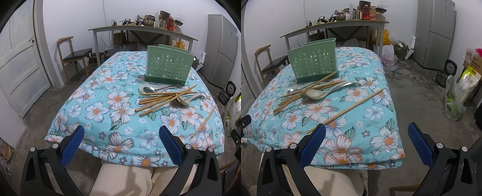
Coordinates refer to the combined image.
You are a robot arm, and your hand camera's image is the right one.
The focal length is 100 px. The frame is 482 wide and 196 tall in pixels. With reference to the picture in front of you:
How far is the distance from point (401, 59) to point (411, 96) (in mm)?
1234

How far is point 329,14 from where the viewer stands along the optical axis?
1.466 metres

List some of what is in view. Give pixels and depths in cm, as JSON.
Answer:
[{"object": "floral cloth", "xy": [378, 113], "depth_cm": 27.6}, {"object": "green holder", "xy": [313, 62], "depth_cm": 32.7}]

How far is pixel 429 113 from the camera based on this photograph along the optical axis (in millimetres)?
1021

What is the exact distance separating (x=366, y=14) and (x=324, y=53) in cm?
115.2

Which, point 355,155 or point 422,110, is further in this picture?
point 422,110

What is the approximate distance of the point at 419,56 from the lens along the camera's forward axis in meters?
1.657

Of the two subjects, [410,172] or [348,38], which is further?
[348,38]

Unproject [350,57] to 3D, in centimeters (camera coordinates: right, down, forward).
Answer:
(-5.9, -21.1, 51.0)

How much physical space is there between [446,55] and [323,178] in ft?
8.349

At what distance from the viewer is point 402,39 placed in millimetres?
1925

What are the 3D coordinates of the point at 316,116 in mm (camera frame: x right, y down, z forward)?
(-116, 48, 243)

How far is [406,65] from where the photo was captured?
6.507 ft

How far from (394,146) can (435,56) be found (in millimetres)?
2137

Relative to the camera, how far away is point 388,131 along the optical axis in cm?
23.3

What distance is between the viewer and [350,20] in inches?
28.02
